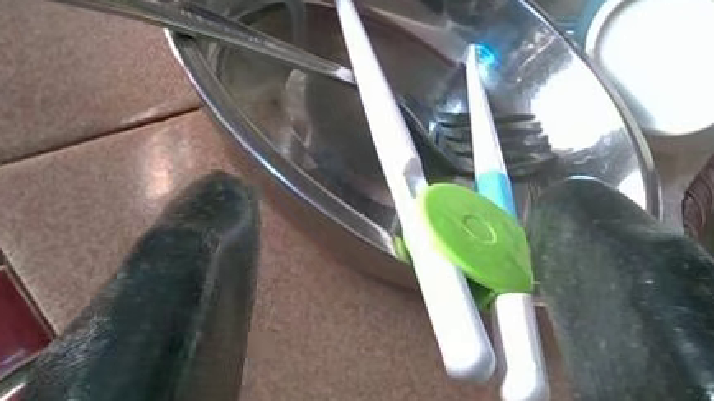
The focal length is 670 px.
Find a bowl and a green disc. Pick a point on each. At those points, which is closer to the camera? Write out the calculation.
Bowl: pixel (700, 22), depth ≈ 21.6 cm
Green disc: pixel (479, 239), depth ≈ 11.9 cm
Depths: 11.9 < 21.6
Answer: green disc
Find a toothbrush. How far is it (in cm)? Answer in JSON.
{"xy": [523, 387], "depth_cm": 8.8}
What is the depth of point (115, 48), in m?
0.162
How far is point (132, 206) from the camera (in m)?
0.136
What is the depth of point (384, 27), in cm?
20.8
